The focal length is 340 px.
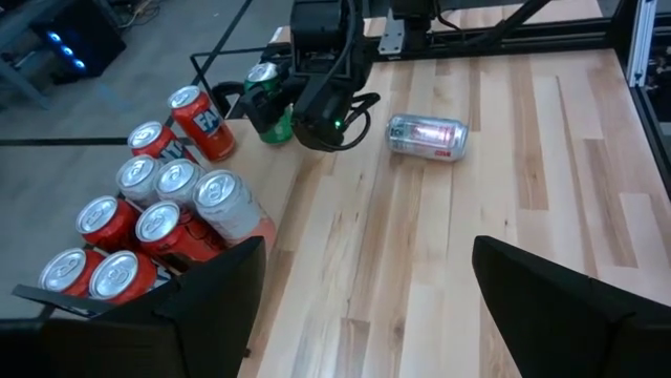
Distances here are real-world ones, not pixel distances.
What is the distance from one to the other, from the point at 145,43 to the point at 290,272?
321.7 cm

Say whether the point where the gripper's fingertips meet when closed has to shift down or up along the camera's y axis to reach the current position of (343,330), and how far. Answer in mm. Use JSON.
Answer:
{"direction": "down", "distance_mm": 162}

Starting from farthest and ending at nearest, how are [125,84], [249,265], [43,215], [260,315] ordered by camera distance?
[125,84], [43,215], [260,315], [249,265]

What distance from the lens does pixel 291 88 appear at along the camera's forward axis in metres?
0.44

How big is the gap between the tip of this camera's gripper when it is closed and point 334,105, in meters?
0.30

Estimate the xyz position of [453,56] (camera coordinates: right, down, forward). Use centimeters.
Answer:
(23.9, -28.2, 70.8)

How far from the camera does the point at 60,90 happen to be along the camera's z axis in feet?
9.09

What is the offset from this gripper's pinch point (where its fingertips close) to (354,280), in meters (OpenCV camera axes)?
(0.012, 0.107, 0.367)

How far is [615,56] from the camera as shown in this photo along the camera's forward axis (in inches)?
24.06

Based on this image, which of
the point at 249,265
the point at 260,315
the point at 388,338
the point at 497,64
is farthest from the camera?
the point at 497,64

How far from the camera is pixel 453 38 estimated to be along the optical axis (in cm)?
73.0

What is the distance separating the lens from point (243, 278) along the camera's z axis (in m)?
0.09

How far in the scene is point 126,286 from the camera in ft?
1.16

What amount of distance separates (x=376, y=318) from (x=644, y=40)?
63.0 centimetres

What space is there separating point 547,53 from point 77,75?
343.0 centimetres

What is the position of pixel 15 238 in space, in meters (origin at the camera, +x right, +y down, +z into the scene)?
(-1.805, 0.265, 1.875)

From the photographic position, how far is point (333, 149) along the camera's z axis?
411mm

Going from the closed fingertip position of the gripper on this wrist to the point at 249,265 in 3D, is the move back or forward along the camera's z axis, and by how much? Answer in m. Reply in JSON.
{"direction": "back", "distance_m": 0.020}

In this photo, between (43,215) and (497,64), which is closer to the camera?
(497,64)

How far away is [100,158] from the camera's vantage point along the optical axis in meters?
2.12

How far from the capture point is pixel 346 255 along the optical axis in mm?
503

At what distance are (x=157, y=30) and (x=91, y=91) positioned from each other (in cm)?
80.8

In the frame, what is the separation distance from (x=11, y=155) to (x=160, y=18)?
1.70m

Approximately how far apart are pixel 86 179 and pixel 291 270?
2120mm

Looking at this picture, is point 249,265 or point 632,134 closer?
point 249,265

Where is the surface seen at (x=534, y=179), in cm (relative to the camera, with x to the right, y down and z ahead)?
(29.4, -1.8, 50.9)

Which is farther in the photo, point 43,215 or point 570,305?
point 43,215
